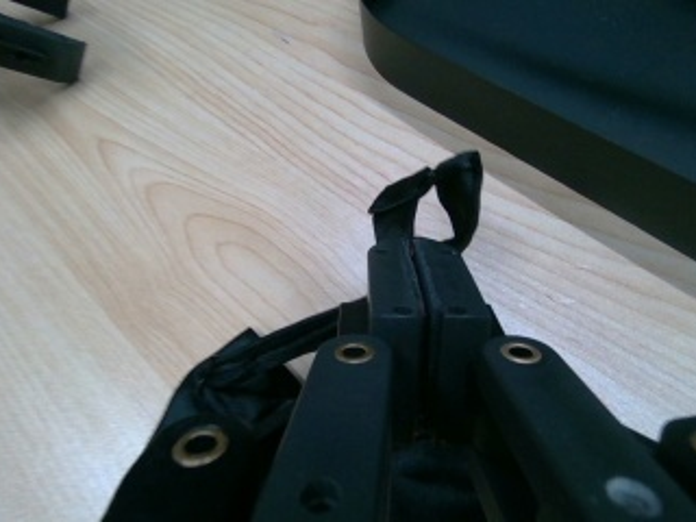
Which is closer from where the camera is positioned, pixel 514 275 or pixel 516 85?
pixel 514 275

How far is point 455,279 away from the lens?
3.62 inches

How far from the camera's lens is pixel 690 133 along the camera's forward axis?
180mm

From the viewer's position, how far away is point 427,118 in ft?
0.683

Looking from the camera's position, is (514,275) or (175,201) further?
(175,201)

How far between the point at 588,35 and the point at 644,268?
132mm

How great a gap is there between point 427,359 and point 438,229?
98 mm

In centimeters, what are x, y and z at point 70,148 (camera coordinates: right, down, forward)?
(-13.2, -5.3, 23.1)

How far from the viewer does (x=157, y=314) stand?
17.1 cm

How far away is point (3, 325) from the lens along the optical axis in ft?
0.586

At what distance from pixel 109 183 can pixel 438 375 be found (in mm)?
187

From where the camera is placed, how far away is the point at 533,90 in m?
0.207

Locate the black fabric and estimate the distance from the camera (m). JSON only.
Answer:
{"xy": [238, 377], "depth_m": 0.130}

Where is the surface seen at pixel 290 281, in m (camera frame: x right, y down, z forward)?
(-0.020, 0.007, 0.171)

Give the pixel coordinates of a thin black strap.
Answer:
(464,181)

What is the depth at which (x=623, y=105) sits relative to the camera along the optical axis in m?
0.194

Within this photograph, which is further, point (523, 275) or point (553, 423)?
point (523, 275)

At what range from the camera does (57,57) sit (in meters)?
0.245

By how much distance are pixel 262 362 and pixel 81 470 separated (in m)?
0.070
